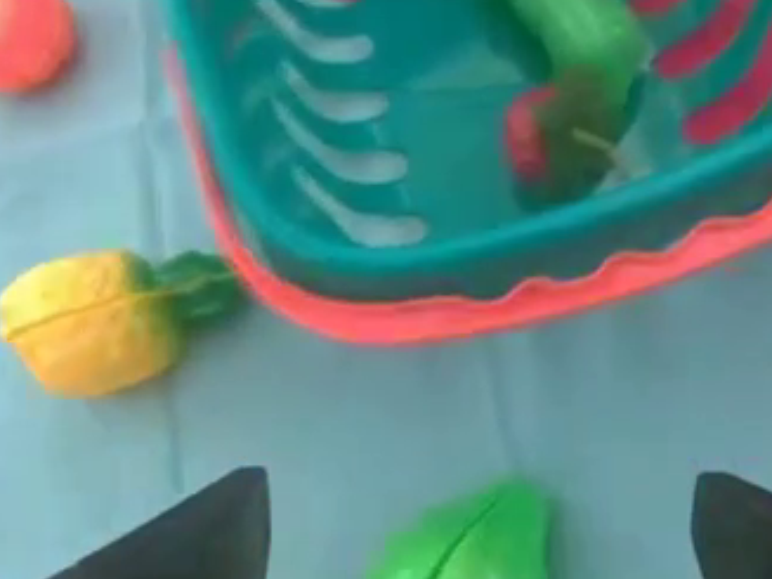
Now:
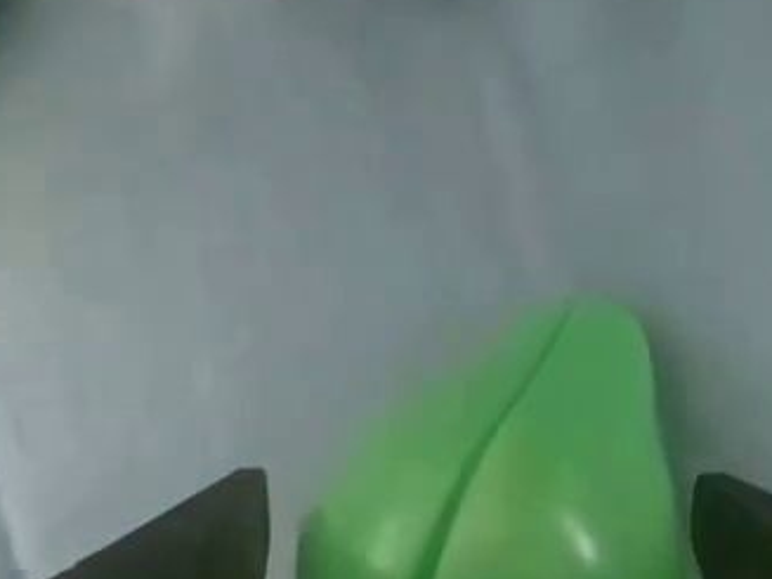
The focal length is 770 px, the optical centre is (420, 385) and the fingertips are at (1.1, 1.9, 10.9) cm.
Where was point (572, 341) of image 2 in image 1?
[506, 502]
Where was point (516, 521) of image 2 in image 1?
[469, 577]
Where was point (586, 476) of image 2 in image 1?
[505, 565]
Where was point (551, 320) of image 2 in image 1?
[499, 493]
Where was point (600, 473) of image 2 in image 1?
[510, 559]
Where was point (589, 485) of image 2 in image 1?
[505, 570]
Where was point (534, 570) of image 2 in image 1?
out of view
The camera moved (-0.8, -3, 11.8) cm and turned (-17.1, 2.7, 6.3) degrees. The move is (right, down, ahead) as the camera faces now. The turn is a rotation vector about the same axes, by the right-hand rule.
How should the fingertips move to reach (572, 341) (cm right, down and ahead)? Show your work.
Same point in image 1: (506, 502)
Lens distortion: small
With the camera's turn undone = (506, 502) rotated by (17.1, -2.7, -6.3) degrees = (469, 263)
Disparity in x = 469 − 572 = -103 px
Pixels from centre = 469 − 420 = 49 px
Depth = (focal length × move right − pixels from centre × move ahead) / disparity = (770 × (-0.8) − 49 × 11.8) / (-103) = (-616 − 578.2) / (-103) = -1194.2 / (-103) = 11.6 cm
Right of the camera = (x − centre x) × depth / focal length = (572 − 420) × 11.6 / 770 = 2.3 cm
Down from the camera = (y − centre y) × depth / focal length = (341 − 385) × 11.6 / 770 = -0.7 cm
From the fingertips = (right, down, depth) − fingertips = (2.3, -0.7, 11.6) − (1.1, 1.9, 10.9) = (1.2, -2.6, 0.7) cm
Between the fingers? no
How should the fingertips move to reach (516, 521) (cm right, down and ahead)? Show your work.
Same point in image 1: (469, 577)
Lens distortion: small
With the camera's turn undone = (469, 577) rotated by (17.1, -2.7, -6.3) degrees = (439, 339)
Disparity in y = 339 − 521 = -182 px
Pixels from centre = 339 − 385 = -46 px
Depth = (focal length × move down − pixels from centre × move ahead) / disparity = (770 × (-3) − (-46) × 11.8) / (-182) = (-2310 − (-542.8)) / (-182) = -1767.2 / (-182) = 9.7 cm
Right of the camera = (x − centre x) × depth / focal length = (516 − 420) × 9.7 / 770 = 1.2 cm
Down from the camera = (y − centre y) × depth / focal length = (521 − 385) × 9.7 / 770 = 1.7 cm
From the fingertips = (right, down, depth) − fingertips = (1.2, 1.7, 9.7) − (1.1, 1.9, 10.9) = (0.1, -0.2, -1.2) cm
Between the fingers? yes
